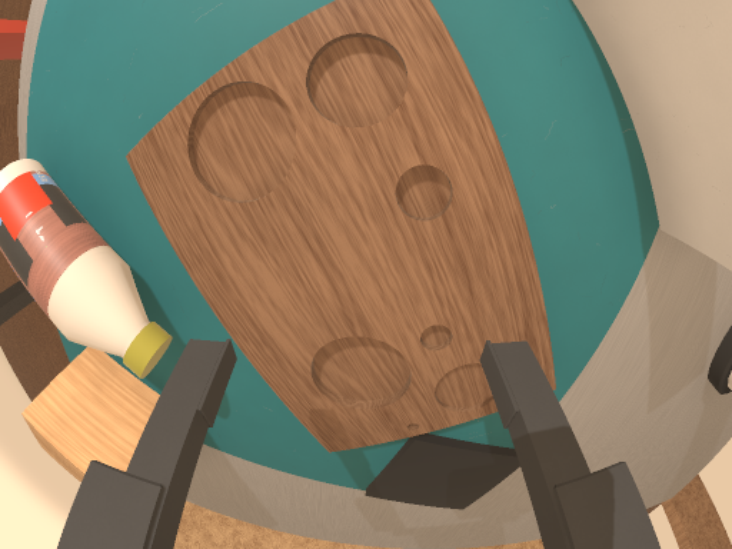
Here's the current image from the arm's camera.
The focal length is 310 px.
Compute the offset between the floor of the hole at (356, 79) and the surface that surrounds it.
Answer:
Around 0.5 centimeters
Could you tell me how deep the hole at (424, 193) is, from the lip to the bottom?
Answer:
Around 0.5 centimeters
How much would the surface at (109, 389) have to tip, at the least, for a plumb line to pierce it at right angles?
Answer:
Around 90 degrees
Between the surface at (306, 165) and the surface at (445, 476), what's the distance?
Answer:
Around 22.2 centimeters
